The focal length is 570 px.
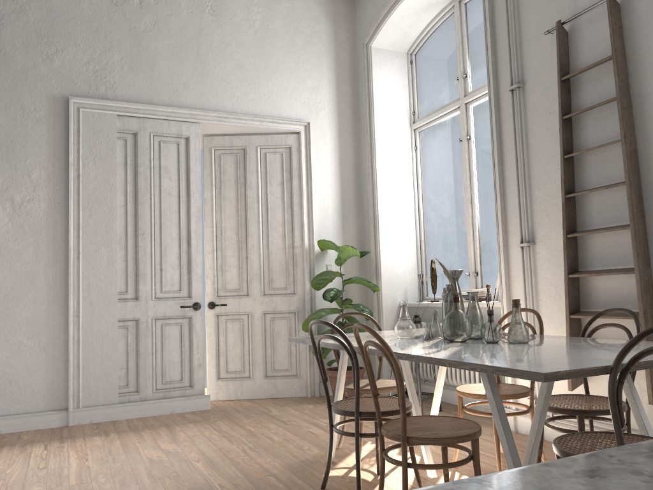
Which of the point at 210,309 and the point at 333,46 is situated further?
the point at 333,46

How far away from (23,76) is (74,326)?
2.27 m

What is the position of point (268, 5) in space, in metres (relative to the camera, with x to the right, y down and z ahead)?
(-0.62, -2.63, 6.09)

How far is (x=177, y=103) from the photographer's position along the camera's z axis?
5581 millimetres

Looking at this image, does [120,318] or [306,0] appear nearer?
[120,318]

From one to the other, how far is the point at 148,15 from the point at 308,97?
5.91ft

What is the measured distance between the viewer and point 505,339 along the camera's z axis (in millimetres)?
2957

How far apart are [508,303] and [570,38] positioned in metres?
1.87

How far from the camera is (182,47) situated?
5.65 m

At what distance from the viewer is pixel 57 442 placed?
4.33 m

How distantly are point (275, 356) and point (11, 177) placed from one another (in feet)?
9.83

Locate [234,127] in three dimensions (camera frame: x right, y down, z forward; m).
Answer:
(-0.96, -1.27, 5.91)

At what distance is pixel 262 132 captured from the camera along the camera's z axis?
6.10m

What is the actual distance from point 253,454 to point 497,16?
3.69 m

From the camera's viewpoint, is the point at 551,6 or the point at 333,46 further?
the point at 333,46

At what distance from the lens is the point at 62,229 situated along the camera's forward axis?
16.5 feet

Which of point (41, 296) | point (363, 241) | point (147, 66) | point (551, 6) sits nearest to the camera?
point (551, 6)

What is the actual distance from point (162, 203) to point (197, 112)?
3.19 ft

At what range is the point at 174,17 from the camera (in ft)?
18.5

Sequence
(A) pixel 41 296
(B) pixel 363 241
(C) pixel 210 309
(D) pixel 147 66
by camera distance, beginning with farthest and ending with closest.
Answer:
(B) pixel 363 241 > (C) pixel 210 309 > (D) pixel 147 66 > (A) pixel 41 296

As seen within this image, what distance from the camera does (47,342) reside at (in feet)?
16.1

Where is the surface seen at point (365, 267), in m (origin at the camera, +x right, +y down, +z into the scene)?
(0.43, 0.19, 6.26)

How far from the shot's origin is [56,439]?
14.5 ft
